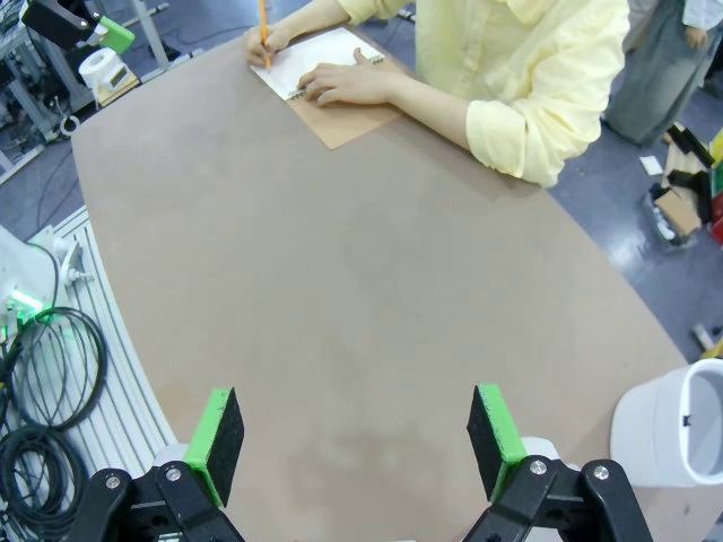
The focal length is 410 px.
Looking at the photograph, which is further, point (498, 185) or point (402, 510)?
point (498, 185)

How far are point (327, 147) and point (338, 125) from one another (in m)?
0.048

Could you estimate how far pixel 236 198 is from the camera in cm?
55.1

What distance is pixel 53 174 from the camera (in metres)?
1.697

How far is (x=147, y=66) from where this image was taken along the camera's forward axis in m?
2.094

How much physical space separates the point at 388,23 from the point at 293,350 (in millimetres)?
2299

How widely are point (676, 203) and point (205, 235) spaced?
1.943 m

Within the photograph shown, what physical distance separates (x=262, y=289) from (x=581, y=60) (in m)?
0.526

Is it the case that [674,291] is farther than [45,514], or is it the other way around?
[674,291]

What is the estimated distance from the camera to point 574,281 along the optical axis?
0.499m

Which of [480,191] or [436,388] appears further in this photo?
[480,191]

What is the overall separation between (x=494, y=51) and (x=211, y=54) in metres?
0.538

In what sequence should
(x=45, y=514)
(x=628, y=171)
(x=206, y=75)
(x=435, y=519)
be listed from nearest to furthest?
(x=435, y=519) < (x=45, y=514) < (x=206, y=75) < (x=628, y=171)

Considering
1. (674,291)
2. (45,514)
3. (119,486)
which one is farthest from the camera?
(674,291)

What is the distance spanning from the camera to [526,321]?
0.478 meters

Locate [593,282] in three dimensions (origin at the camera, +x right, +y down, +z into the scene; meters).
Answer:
(0.313, 0.001, 0.498)

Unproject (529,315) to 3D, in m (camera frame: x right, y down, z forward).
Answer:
(0.206, 0.042, 0.480)

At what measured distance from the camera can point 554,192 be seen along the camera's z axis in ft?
5.464

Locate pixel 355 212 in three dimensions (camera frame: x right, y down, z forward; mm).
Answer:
(-9, -91, 538)

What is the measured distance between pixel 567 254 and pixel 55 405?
2.817 feet

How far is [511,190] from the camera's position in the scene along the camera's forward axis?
556 mm

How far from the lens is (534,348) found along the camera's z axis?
1.521 feet

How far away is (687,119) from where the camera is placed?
2005 mm
